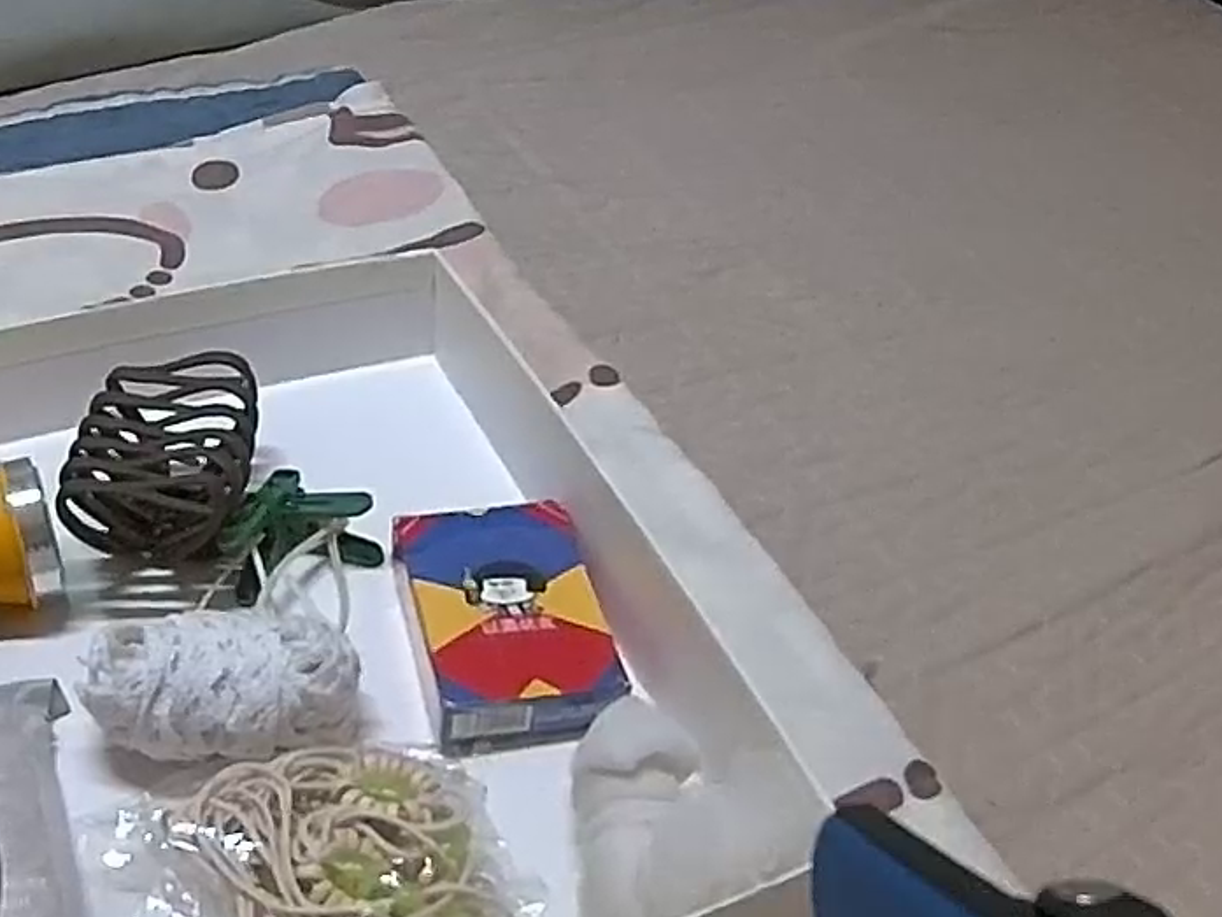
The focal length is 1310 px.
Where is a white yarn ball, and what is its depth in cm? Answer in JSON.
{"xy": [209, 684], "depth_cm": 36.5}
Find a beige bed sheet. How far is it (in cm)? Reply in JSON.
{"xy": [1007, 288], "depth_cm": 63.3}
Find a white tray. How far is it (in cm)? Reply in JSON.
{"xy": [393, 391], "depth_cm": 53.6}
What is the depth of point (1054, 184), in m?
0.725
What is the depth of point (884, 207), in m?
0.690
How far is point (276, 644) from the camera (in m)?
0.375
